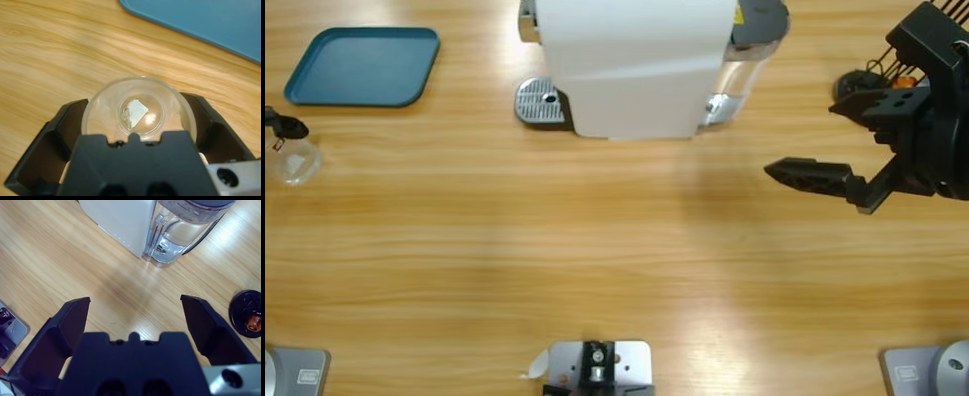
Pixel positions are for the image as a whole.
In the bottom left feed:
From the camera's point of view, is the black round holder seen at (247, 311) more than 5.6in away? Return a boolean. true
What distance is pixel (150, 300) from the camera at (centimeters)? roughly 27.3cm
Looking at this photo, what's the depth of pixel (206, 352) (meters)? roughly 0.085m
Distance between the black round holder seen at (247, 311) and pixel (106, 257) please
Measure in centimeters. roughly 33.9cm
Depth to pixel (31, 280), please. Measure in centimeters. roughly 26.4cm
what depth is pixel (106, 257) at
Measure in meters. roughly 0.276m
